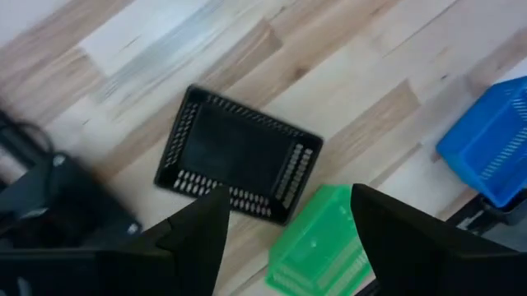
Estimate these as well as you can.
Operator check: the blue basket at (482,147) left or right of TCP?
right
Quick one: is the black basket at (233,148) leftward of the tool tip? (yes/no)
yes
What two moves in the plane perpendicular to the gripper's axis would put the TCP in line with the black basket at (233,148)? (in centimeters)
left by 5.2, down by 5.7
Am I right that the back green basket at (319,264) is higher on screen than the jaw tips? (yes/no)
no
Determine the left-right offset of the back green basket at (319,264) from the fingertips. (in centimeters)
right by 6.8
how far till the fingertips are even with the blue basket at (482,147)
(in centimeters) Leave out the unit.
29.2
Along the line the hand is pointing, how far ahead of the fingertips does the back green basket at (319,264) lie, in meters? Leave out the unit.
0.218
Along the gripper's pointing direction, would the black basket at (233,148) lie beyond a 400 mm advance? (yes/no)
no
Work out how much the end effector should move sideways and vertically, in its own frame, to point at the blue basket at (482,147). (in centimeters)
right by 32.4, down by 8.0
